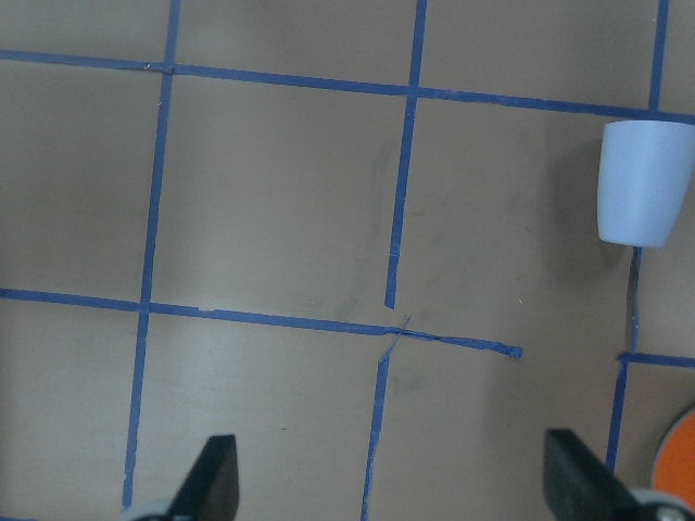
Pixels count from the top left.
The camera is fifty centimetres above the table.
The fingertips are thirty-five centimetres off the table.
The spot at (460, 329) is zero centimetres above the table.
